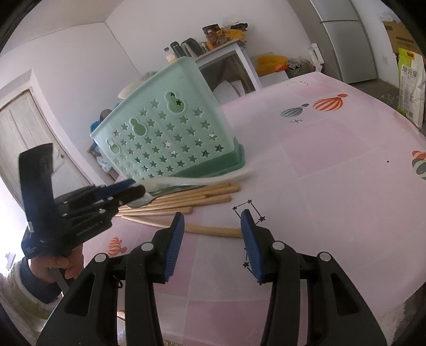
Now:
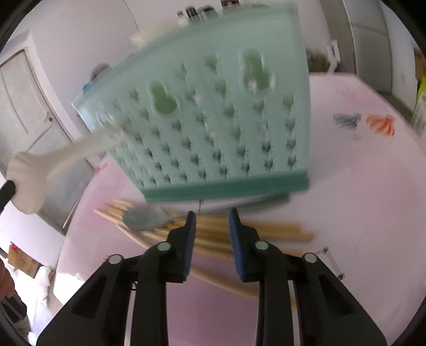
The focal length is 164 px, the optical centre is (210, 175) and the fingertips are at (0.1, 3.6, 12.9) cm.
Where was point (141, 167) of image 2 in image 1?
[135, 171]
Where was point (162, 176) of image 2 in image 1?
[147, 174]
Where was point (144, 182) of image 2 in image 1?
[137, 181]
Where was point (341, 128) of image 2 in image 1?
[286, 117]
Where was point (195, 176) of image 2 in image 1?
[165, 170]
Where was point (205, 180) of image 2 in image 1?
[172, 171]
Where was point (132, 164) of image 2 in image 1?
[129, 169]
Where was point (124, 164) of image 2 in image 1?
[124, 170]
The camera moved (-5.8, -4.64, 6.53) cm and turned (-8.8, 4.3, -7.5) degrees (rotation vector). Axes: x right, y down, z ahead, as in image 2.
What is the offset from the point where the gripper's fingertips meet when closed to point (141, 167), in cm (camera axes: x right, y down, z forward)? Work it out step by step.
In image 1: (135, 171)
Lens distortion: small
Without the rotation = (135, 171) rotated by (8.8, -4.3, 7.5) degrees = (121, 134)
Shift in y = 134 - 167 = -33 px
Pixels from centre = 134 - 175 = -41 px
Depth = (focal length × move down - pixels from centre × move ahead) / shift = (164 × (-4.64) - (-41) × 6.53) / (-33) = (-760.96 - (-267.73)) / (-33) = -493.23 / (-33) = 14.9 cm
Right of the camera ≈ -6.7 cm
Down from the camera ≈ -0.8 cm
From the fingertips = (right, down, depth) - fingertips = (-6.7, -0.8, 14.9) - (0.1, 3.6, 12.9) = (-6.8, -4.4, 2.0) cm
Between the fingers? no
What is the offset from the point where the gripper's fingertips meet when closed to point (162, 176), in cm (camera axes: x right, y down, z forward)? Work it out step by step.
In image 1: (147, 174)
Lens distortion: small
Without the rotation = (147, 174) rotated by (8.8, -4.3, 7.5) degrees = (134, 139)
Shift in y = 139 - 176 = -37 px
Pixels from centre = 139 - 175 = -36 px
Depth = (focal length × move down - pixels from centre × move ahead) / shift = (164 × (-4.64) - (-36) × 6.53) / (-37) = (-760.96 - (-235.08)) / (-37) = -525.88 / (-37) = 14.2 cm
Right of the camera ≈ -4.3 cm
Down from the camera ≈ 0.0 cm
From the fingertips = (right, down, depth) - fingertips = (-4.3, 0.0, 14.2) - (0.1, 3.6, 12.9) = (-4.4, -3.6, 1.3) cm
Between the fingers? no
